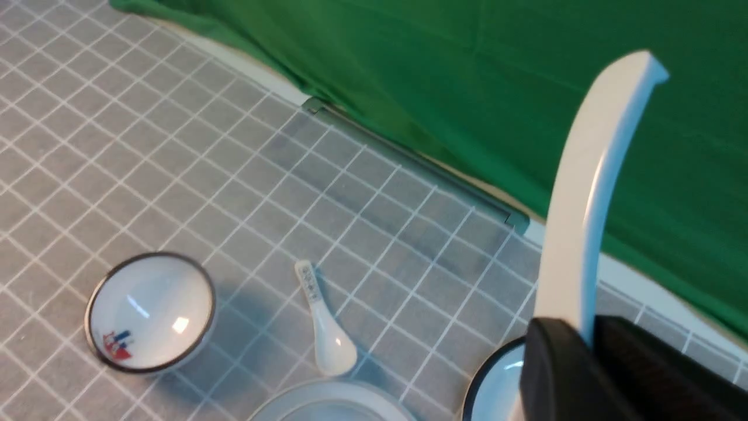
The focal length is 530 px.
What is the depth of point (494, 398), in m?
0.464
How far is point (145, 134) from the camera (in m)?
0.604
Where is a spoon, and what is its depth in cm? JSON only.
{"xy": [336, 355], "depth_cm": 47.7}
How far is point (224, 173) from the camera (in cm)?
58.0
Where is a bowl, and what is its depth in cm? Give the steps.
Pixel: (152, 303)
Edges: (85, 312), (214, 312)
Size in pixels = 214 - 85 = 129 px
Actual size ≈ 11.1 cm
Distance from the camera = focal length · actual size / size in pixels = 530 · 11.1 / 129 = 45.6 cm
